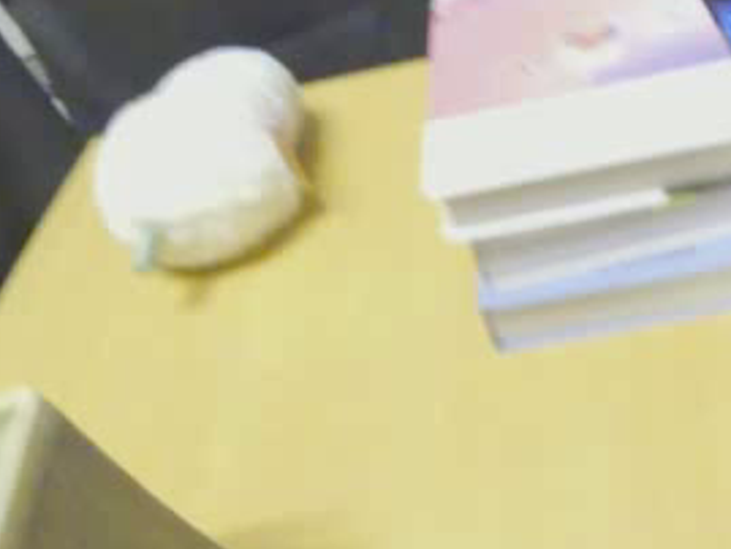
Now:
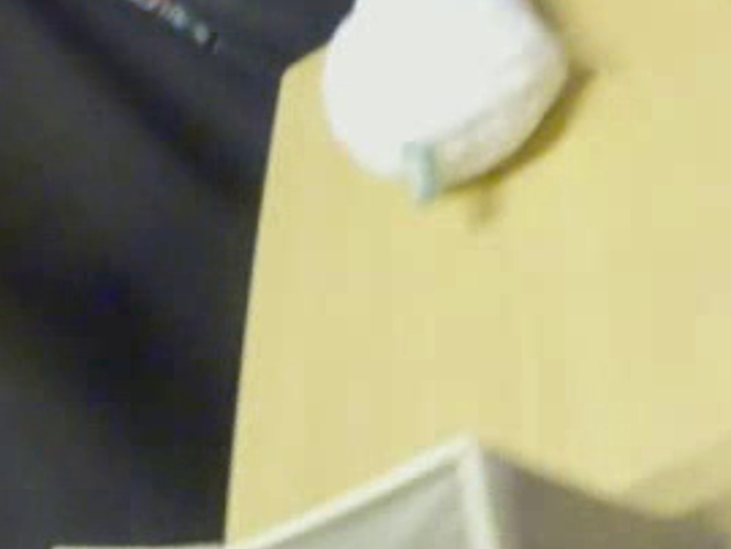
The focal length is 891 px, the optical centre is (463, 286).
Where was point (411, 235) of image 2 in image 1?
[130, 298]
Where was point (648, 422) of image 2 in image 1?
[237, 494]
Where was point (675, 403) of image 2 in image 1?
[263, 483]
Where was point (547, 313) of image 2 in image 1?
[197, 389]
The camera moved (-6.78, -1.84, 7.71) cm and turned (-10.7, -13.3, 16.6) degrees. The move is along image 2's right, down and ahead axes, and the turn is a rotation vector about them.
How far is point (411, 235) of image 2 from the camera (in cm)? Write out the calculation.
In image 1: (130, 298)
Lens distortion: too large to triangulate
Estimated depth ≈ 56.1 cm
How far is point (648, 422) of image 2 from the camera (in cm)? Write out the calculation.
In image 1: (237, 494)
Lens distortion: too large to triangulate
Estimated depth ≈ 39.6 cm
